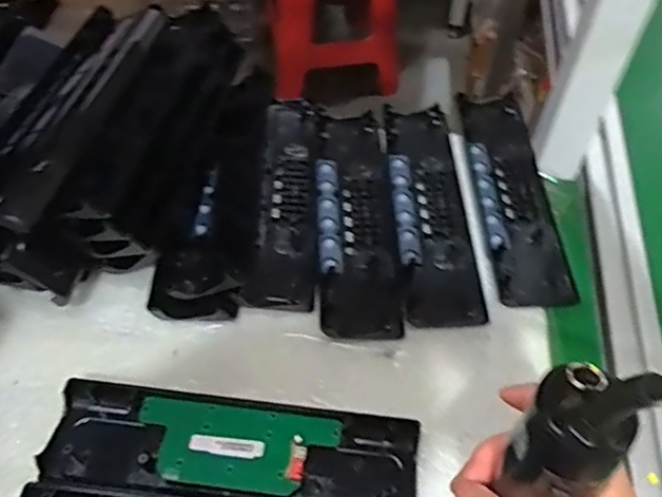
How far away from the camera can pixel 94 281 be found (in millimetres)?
519

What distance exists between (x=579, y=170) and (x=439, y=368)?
0.260 metres

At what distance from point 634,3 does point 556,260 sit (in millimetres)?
205

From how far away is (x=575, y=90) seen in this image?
522mm

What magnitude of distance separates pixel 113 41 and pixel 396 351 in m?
0.358

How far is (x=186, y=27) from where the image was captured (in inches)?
22.88

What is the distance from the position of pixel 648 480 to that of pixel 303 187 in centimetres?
35.9

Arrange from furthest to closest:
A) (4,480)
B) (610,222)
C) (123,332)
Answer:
(610,222) → (123,332) → (4,480)

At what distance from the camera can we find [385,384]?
481 millimetres

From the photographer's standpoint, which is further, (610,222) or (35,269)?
(610,222)

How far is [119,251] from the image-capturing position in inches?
18.82

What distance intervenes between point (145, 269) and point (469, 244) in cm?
27.3

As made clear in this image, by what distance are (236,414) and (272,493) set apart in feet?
0.191

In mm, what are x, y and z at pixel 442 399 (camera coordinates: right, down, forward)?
(83, 112, 476)

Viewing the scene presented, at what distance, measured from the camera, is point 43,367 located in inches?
18.85

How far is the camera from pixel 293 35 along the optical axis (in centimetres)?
173.0

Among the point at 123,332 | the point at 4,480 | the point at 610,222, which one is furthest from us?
the point at 610,222

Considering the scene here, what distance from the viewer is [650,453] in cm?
45.1

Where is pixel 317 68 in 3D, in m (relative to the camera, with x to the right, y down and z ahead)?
(-0.036, -0.499, 1.756)

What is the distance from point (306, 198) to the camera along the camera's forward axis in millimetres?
575

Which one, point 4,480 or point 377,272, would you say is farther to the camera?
point 377,272

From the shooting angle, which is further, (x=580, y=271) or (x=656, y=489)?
(x=580, y=271)

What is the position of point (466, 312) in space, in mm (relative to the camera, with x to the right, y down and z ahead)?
(108, 51, 506)
